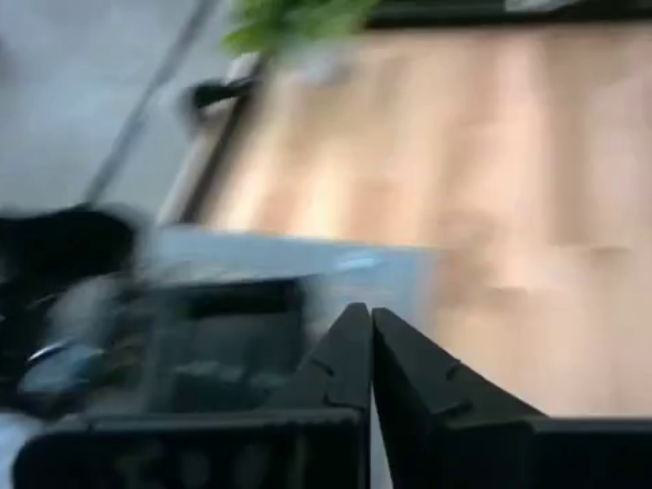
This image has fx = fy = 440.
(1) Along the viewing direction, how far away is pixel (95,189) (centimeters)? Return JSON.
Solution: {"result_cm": 169.4}
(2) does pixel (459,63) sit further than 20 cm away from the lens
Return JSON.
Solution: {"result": true}
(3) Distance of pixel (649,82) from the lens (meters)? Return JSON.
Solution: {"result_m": 0.449}
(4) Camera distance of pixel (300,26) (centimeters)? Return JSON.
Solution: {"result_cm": 42.2}
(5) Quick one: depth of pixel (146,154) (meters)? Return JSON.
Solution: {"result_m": 1.745}
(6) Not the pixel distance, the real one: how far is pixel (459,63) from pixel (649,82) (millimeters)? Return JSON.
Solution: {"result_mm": 196}
